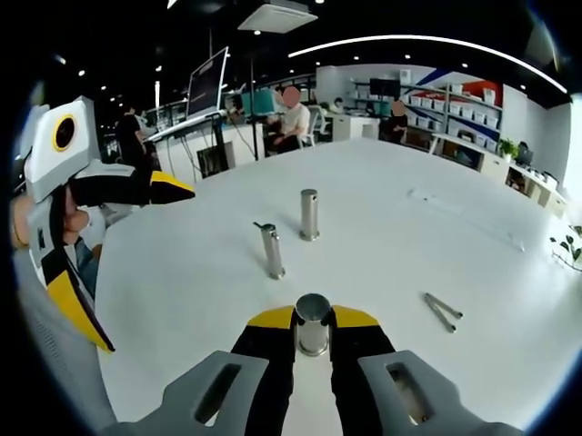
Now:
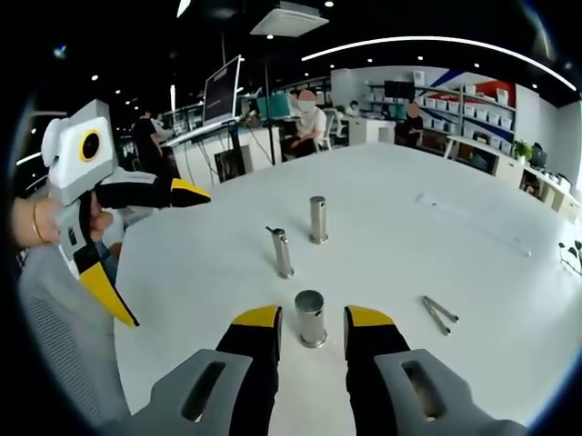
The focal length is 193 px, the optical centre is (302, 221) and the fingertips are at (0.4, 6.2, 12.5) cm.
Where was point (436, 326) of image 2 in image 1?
[441, 324]
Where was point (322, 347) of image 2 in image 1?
[323, 355]
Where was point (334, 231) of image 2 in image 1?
[324, 227]
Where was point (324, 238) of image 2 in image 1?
[315, 235]
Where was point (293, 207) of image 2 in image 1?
[280, 202]
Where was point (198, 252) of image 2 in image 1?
[181, 251]
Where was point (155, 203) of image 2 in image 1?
[134, 199]
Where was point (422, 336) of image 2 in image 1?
[426, 334]
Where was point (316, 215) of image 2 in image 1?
[308, 210]
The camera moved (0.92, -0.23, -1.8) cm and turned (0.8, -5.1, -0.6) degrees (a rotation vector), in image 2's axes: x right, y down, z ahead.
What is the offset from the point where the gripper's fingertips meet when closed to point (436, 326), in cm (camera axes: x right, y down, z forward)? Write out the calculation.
Match in image 1: (441, 324)
Lens distortion: too large to triangulate
Depth by eye ≈ 13.6 cm
Right of the camera ≈ 13.4 cm
Down from the camera ≈ 10.5 cm
Offset = (right, down, depth) − fingertips = (13.4, 10.5, 13.6) − (0.4, 6.2, 12.5) = (13.0, 4.3, 1.1) cm
Is that point where the fingertips would close? no
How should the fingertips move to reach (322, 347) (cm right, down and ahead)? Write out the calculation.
Match in image 1: (323, 355)
Lens distortion: large, but it has little effect on this depth
Corrected for the turn = (323, 355) rotated by (-0.8, 5.1, 0.6) degrees = (339, 361)
Shift in x = 339 − 322 = 17 px
Pixels from centre = 339 − 302 = 37 px
Depth = (focal length × move right − pixels from centre × move ahead) / shift = (193 × 0.92 − 37 × (-1.8)) / 17 = (177.56 − (-66.6)) / 17 = 244.16 / 17 = 14.4 cm
Right of the camera ≈ 1.8 cm
Down from the camera ≈ 11.1 cm
Offset = (right, down, depth) − fingertips = (1.8, 11.1, 14.4) − (0.4, 6.2, 12.5) = (1.4, 4.9, 1.9) cm
Is that point where the fingertips would close? no
